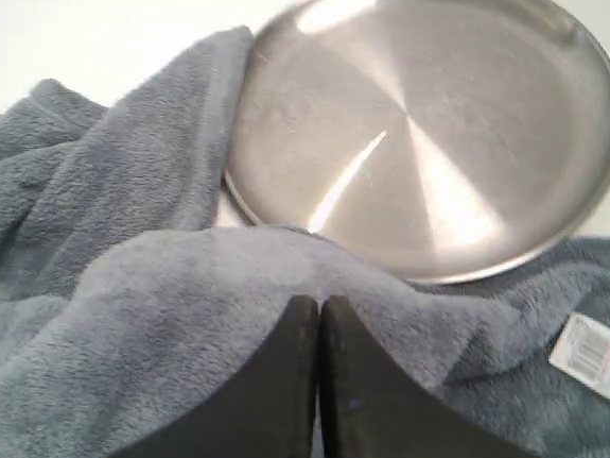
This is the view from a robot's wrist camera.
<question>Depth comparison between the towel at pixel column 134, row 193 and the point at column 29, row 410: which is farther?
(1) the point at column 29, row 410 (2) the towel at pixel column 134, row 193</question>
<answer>2</answer>
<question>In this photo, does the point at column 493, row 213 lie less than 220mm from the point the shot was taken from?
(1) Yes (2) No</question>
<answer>2</answer>
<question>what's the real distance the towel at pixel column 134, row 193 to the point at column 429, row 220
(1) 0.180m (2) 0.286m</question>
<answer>1</answer>
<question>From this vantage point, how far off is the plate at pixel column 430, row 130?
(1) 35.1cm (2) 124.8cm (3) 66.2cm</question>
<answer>1</answer>
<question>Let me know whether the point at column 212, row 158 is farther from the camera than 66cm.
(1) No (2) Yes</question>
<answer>1</answer>
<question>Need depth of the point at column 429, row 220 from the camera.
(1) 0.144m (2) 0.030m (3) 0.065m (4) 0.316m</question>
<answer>4</answer>
